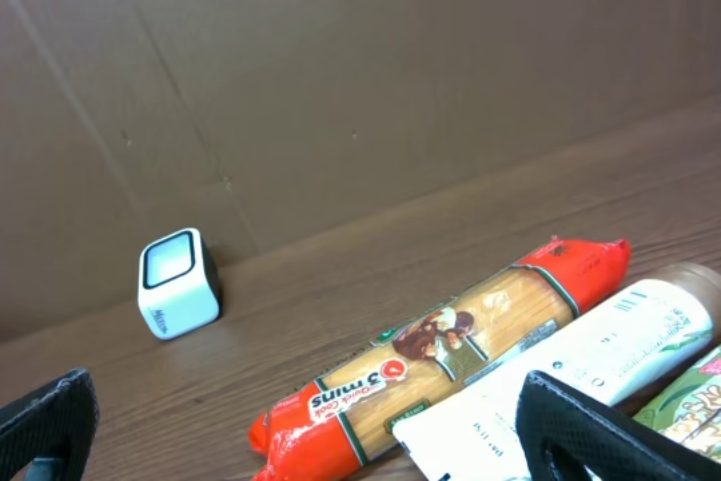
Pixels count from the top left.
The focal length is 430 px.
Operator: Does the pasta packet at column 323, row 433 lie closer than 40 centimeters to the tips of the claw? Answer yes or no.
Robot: yes
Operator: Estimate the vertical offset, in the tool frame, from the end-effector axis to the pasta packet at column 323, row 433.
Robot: 15.8 centimeters down
